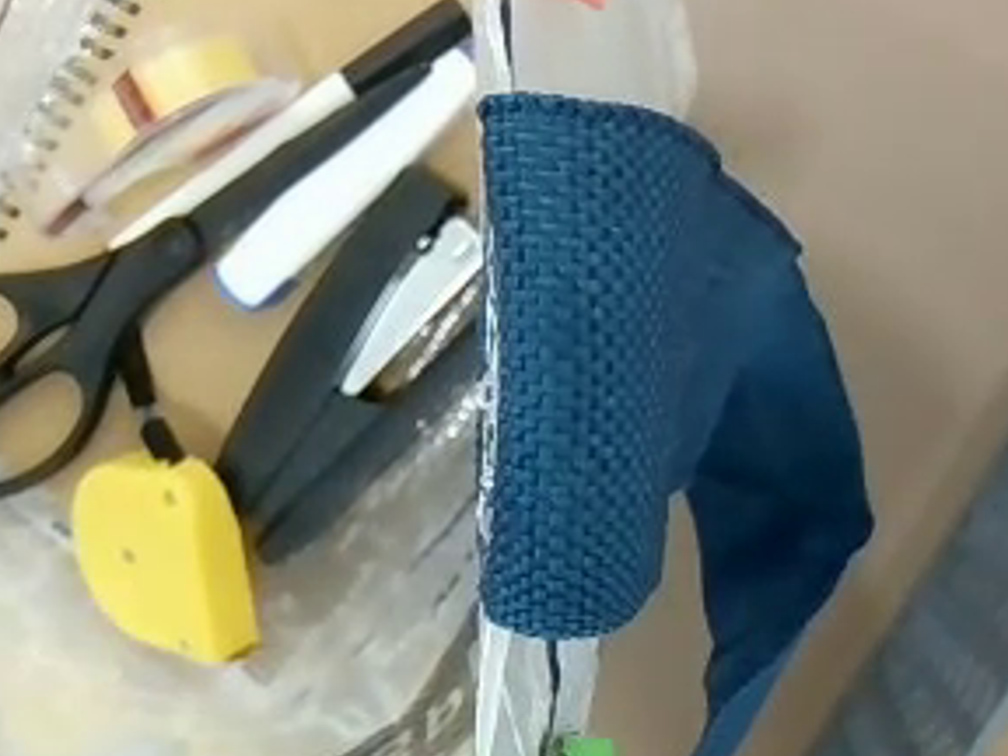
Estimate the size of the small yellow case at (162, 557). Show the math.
Actual size ≈ 6.0 cm
Edge pixels: (146, 456), (179, 656)
Apparent size = √((179 - 146)² + (656 - 456)²) = 203 px
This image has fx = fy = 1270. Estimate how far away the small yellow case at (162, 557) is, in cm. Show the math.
Distance from the camera = focal length · actual size / apparent size = 1270 · 6.0 / 203 = 37.5 cm
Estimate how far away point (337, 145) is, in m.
0.349
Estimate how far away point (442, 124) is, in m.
0.346
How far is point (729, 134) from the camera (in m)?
0.356
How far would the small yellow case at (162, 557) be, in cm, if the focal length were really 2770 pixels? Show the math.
Distance from the camera = focal length · actual size / apparent size = 2770 · 6.0 / 203 = 81.9 cm
